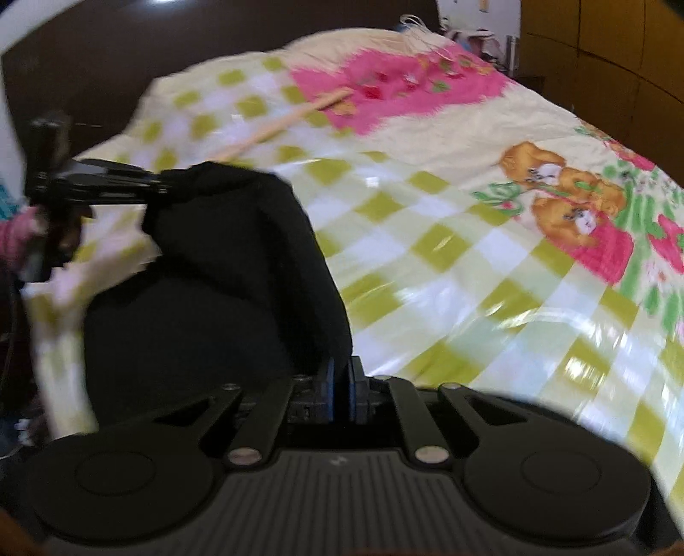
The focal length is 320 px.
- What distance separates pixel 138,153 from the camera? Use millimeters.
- Pixel 138,153 appears at a camera distance of 584 millimeters.
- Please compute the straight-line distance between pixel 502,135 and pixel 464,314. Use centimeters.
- The actual distance between pixel 502,135 and pixel 464,314 is close to 50.6 centimeters.
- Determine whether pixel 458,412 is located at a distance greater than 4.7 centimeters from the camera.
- Yes.
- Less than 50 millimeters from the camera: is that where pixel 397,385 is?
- No.
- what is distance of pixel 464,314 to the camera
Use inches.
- The range from the camera to pixel 464,314 is 12.3 inches.
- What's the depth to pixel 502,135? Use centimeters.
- The depth of pixel 502,135 is 57.4 centimeters.
